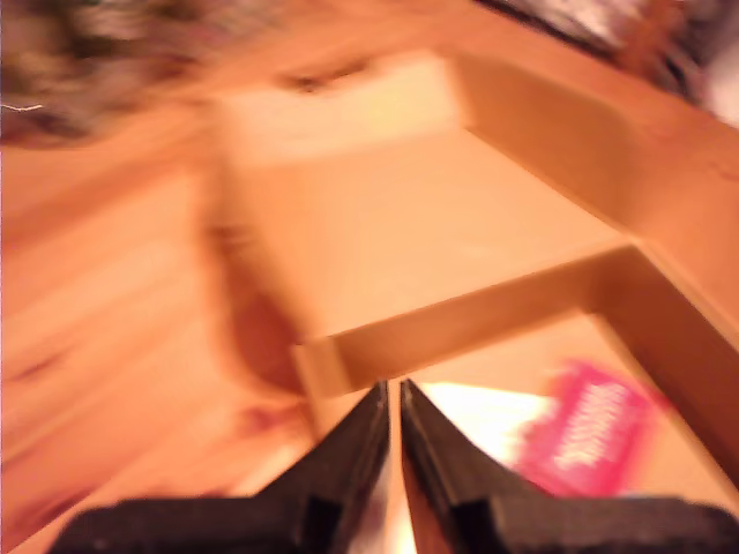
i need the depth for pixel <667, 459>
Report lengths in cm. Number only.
28.0

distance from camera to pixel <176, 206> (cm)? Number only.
39.7

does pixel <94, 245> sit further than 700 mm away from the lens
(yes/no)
No

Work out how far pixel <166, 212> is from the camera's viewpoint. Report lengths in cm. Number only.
39.2

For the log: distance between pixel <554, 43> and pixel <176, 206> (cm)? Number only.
43.4

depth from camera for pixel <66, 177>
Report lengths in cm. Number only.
41.6

